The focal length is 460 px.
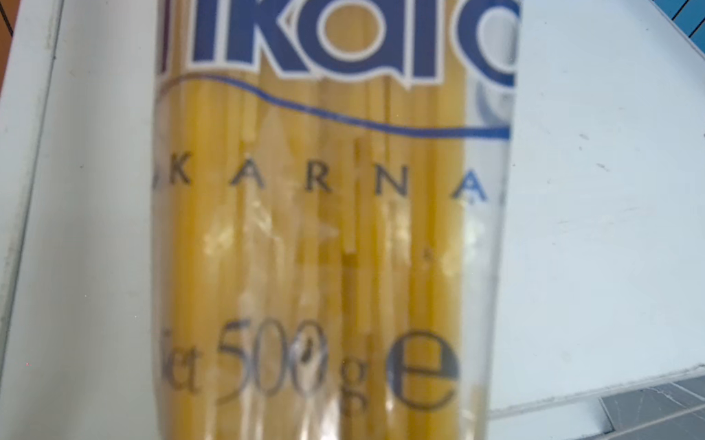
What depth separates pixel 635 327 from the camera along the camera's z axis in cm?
14.8

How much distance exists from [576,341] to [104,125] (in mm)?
160

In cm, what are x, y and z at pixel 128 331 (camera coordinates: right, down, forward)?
(-5.9, 2.7, 11.7)

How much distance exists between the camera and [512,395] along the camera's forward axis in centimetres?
12.9

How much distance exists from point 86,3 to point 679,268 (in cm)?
23.7

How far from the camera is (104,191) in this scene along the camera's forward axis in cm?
13.5

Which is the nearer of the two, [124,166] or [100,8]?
[124,166]

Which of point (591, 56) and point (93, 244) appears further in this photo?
point (591, 56)

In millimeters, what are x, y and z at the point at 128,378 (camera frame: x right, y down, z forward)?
(-56, 37, 111)

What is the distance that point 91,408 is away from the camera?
0.106 meters

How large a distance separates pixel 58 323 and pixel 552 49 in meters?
0.220

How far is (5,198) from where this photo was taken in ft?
0.346

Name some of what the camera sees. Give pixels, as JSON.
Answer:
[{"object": "ankara pack", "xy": [331, 226]}]

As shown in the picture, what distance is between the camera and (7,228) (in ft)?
0.334

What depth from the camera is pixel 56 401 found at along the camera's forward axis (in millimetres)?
105

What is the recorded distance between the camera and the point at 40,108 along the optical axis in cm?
12.3

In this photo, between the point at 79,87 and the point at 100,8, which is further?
the point at 100,8

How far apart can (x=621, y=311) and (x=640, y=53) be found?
5.43 inches
